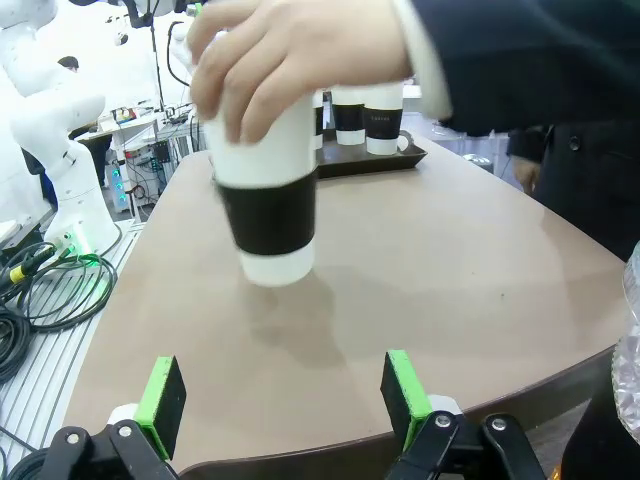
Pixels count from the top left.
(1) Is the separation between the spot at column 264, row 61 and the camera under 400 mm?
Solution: Yes
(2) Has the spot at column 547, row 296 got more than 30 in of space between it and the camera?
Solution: No
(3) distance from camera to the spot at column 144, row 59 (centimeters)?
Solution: About 207.9 cm
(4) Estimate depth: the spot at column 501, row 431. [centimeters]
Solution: About 9.0 cm
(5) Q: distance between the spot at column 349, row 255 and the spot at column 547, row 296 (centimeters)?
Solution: About 21.3 cm
